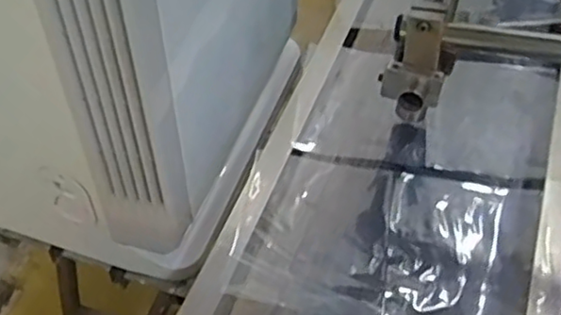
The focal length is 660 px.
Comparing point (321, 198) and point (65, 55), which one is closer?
point (65, 55)

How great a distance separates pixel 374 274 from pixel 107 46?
1.435ft

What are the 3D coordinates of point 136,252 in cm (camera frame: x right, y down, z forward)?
(-22.6, 14.8, 102.7)

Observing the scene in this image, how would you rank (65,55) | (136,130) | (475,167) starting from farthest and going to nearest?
(475,167) > (136,130) > (65,55)

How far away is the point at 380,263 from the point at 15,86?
513mm

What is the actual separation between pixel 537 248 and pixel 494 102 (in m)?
0.28

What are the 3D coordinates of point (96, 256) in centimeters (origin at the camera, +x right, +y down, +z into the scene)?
(-29.9, 16.1, 106.4)

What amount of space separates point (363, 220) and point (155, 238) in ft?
1.02

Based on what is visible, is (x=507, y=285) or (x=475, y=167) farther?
(x=475, y=167)

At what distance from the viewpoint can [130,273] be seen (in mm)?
1072

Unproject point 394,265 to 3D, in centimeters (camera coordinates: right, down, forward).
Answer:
(14.4, 13.7, 87.0)

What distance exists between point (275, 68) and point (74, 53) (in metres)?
0.61

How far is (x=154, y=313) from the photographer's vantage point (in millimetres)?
1453

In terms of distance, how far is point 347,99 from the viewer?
3.521 ft

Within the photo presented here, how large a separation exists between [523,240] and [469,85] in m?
0.29

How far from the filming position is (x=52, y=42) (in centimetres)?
71.2

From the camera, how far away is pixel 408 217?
92.2 cm

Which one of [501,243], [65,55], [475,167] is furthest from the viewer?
[475,167]

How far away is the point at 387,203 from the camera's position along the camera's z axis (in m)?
0.94

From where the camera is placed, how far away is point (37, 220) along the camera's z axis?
41.11 inches

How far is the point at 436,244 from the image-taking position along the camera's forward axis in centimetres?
89.8

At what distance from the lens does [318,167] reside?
3.214ft

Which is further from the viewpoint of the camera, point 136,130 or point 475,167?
point 475,167
